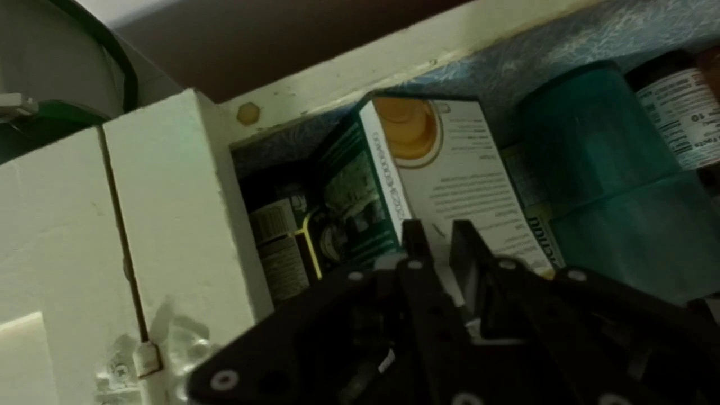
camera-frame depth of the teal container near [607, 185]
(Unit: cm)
Along the camera's viewing axis, the teal container near [607, 185] is 23.0cm out.

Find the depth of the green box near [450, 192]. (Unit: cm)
The green box near [450, 192] lies at roughly 19.3cm from the camera.

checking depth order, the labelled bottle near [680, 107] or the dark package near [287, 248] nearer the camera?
Checking the labelled bottle near [680, 107] against the dark package near [287, 248], the one with less depth is the dark package.

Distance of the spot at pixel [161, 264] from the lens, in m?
Seen from the camera, the spot at pixel [161, 264] lies at a depth of 0.167m.

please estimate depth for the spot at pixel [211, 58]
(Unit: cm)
The z-distance from the camera to the spot at pixel [211, 58] is 28.2cm.

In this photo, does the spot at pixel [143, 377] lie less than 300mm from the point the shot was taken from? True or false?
true

